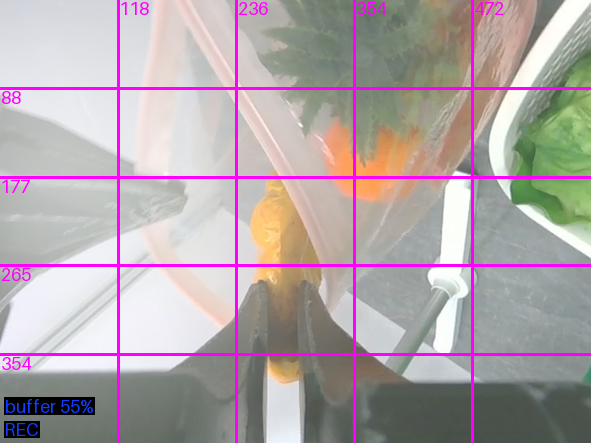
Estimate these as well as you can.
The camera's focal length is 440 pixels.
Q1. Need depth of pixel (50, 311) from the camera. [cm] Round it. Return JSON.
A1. {"estimate_cm": 77}

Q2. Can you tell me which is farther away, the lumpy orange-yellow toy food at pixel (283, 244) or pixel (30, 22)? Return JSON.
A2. {"estimate": "pixel (30, 22)"}

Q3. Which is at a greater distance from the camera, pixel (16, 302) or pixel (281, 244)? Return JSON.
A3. {"estimate": "pixel (16, 302)"}

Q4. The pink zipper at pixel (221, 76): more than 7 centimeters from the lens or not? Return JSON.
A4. {"estimate": true}

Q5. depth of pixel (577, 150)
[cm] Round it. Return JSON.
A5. {"estimate_cm": 28}

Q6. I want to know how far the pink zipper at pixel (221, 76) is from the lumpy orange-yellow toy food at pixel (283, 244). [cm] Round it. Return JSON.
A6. {"estimate_cm": 6}

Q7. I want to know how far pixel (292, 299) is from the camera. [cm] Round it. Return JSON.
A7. {"estimate_cm": 13}

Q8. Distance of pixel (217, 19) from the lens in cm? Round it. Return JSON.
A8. {"estimate_cm": 14}

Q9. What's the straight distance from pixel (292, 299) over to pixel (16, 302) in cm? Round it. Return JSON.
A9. {"estimate_cm": 74}

